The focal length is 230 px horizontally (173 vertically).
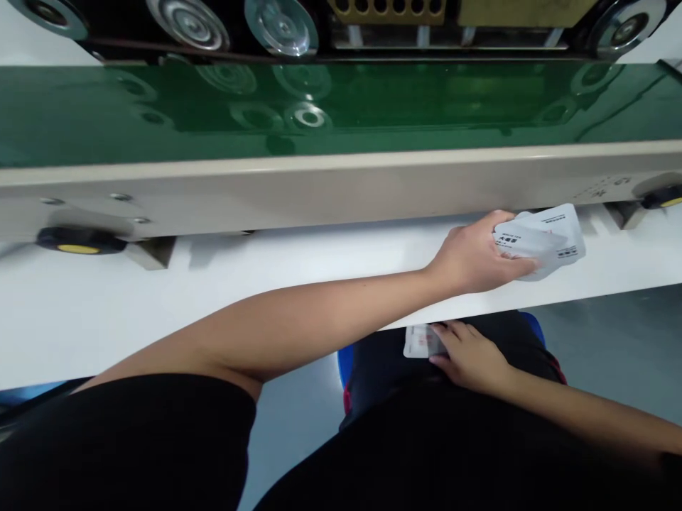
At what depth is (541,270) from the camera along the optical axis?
0.19m

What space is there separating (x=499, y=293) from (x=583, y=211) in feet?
0.67

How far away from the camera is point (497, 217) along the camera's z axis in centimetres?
17.2

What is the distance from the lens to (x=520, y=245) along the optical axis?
0.541 ft

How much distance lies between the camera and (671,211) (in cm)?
18.7

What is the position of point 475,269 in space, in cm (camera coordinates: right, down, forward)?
(11.4, 1.6, 17.2)

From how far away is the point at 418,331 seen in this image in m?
0.34

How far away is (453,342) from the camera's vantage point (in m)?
0.29

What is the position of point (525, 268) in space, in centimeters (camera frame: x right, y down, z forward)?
(16.1, 1.6, 16.3)

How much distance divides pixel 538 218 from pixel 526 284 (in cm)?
12.1

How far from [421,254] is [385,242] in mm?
49

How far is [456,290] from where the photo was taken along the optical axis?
0.18 meters

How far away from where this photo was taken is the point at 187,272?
32.6 cm

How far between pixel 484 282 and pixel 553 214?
0.09 m

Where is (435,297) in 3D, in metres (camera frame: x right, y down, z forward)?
(0.083, 0.051, 0.190)

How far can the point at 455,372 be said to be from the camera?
27.5 centimetres
